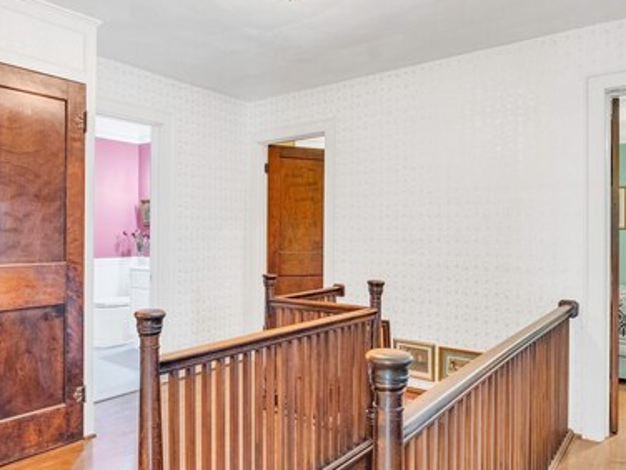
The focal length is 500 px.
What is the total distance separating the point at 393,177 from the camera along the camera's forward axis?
415 centimetres

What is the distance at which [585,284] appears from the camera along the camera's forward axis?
131 inches

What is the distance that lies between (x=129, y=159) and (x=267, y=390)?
5.24 metres

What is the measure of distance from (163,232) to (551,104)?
3044 millimetres

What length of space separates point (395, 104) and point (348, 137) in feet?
1.58

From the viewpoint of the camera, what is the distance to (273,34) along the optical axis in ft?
11.0

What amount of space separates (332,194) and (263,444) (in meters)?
2.76

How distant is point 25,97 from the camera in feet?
8.96

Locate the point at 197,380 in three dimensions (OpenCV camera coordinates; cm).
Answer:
(-42, 52, 176)

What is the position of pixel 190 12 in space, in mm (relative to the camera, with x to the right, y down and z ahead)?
(-741, -1331, 2977)

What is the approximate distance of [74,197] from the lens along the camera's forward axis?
116 inches

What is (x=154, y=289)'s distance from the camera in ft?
13.8

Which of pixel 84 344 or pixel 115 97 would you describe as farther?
pixel 115 97

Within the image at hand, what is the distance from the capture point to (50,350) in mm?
2819

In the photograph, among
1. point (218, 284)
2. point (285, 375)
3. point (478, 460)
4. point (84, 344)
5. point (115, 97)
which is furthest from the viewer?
point (218, 284)

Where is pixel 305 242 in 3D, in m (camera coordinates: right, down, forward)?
(-0.09, 0.08, 5.11)

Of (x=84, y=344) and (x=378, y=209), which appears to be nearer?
(x=84, y=344)

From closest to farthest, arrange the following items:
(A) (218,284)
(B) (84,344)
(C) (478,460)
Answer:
1. (C) (478,460)
2. (B) (84,344)
3. (A) (218,284)

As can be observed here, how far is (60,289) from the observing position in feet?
9.43

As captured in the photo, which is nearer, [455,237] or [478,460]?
[478,460]

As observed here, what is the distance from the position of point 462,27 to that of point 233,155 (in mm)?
2394

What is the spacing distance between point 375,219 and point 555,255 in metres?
1.35

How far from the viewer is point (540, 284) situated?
3516mm
